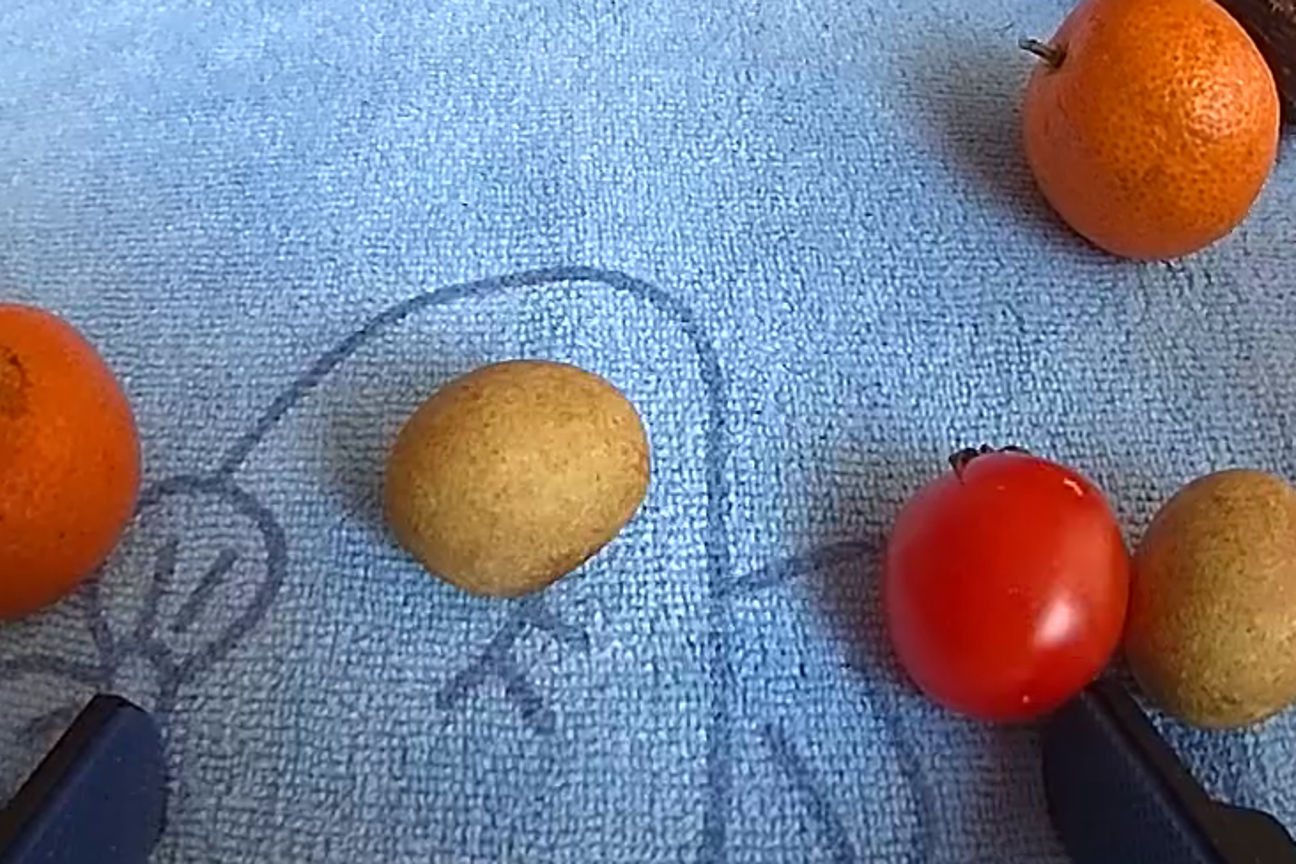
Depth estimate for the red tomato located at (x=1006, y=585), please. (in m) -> 0.100 m
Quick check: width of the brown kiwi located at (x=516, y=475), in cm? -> 2.7 cm
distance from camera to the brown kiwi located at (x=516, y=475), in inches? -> 4.3 in
